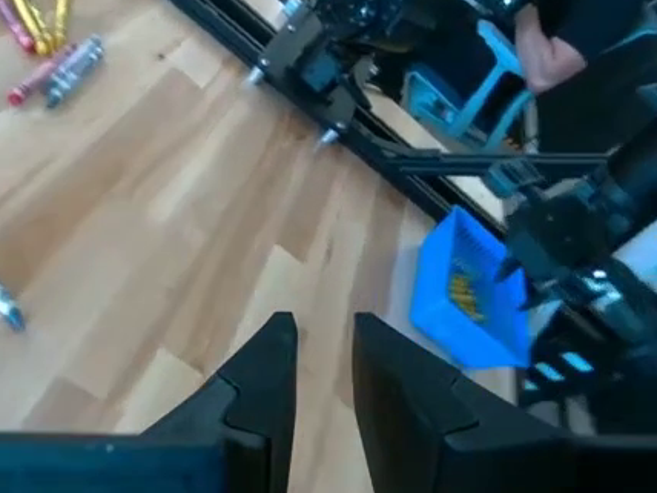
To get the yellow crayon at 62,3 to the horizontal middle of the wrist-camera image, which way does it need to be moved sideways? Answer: Right
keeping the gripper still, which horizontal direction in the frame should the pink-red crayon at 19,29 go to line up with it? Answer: Right
